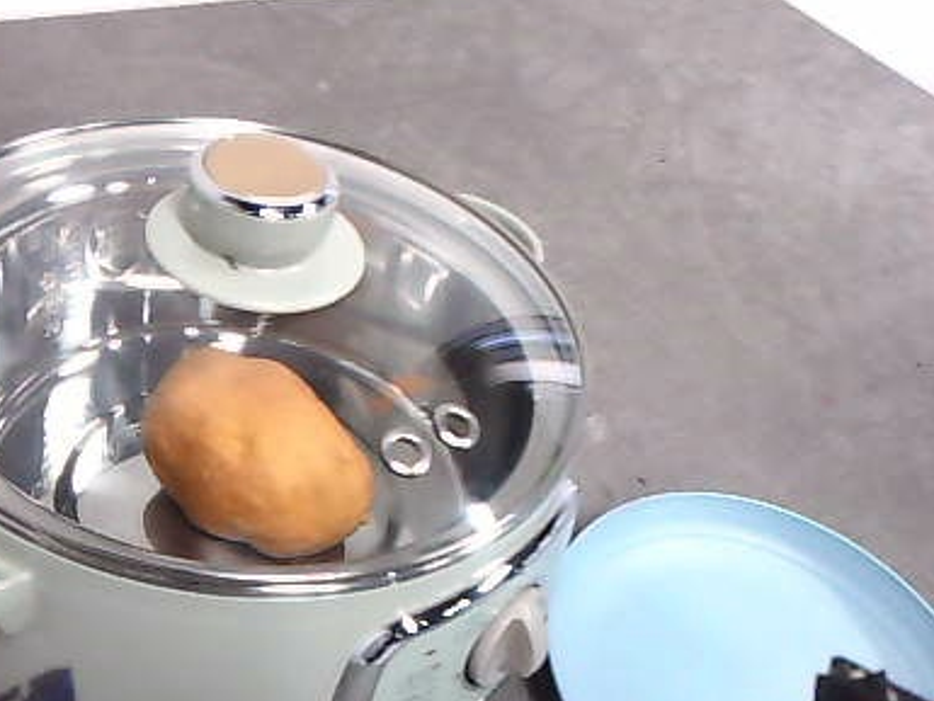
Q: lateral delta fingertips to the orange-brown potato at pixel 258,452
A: left by 66 millimetres
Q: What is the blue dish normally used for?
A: Holding or serving food
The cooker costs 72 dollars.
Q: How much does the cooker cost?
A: The cooker costs 72 dollars.
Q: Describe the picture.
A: An orange-brown, potato-like item sits inside a pale cooker under a clear lid, with a light blue dish beside it on a grey surface.
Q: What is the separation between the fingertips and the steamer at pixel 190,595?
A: approximately 183 millimetres
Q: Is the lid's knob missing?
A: No, the lid has a knob on top.
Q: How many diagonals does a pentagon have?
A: Five diagonals
